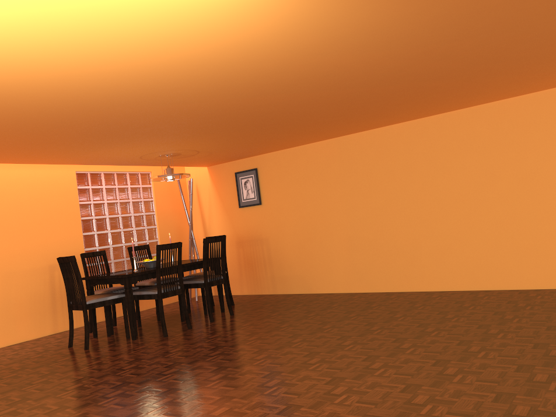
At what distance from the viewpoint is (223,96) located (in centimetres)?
332

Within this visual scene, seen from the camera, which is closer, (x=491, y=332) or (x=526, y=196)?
(x=491, y=332)

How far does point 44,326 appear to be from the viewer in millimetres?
5307

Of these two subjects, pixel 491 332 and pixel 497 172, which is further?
pixel 497 172

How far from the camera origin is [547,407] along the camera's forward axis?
2074 millimetres

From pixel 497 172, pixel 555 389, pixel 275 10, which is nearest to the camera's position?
pixel 275 10

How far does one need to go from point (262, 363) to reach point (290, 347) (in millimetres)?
379

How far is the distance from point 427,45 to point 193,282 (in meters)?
3.22

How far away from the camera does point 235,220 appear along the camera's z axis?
21.7 ft

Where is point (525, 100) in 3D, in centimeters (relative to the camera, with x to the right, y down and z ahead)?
(217, -95, 456)

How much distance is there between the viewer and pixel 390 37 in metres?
2.59

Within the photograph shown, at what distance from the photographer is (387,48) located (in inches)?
109

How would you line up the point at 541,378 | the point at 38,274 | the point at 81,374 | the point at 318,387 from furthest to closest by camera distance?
the point at 38,274 → the point at 81,374 → the point at 318,387 → the point at 541,378

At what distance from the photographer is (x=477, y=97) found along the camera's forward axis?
14.4 ft

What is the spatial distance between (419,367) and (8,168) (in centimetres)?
441

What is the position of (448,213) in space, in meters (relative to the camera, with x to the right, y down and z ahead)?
(1.65, 0.05, 5.01)

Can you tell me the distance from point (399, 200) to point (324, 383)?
2947 mm

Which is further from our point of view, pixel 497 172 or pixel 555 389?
pixel 497 172

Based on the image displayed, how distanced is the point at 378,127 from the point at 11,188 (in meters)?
3.78

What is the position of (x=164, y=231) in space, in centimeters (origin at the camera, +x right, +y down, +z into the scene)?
(-147, 30, 672)

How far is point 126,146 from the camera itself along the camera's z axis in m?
4.66

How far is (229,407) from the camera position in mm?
2518

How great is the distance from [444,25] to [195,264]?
3458 millimetres
